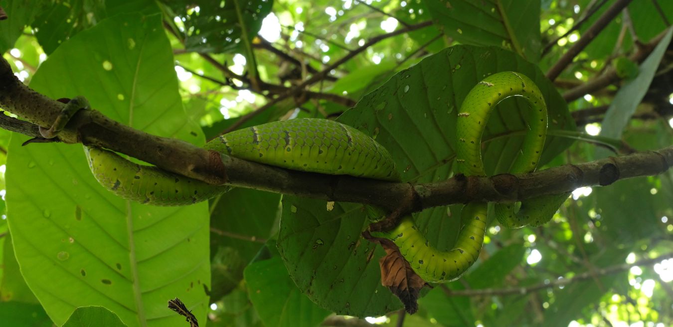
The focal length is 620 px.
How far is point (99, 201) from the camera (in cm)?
38.1
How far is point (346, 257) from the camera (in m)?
0.371
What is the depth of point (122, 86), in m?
0.388
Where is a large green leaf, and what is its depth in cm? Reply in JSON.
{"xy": [419, 161], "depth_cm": 37.8}
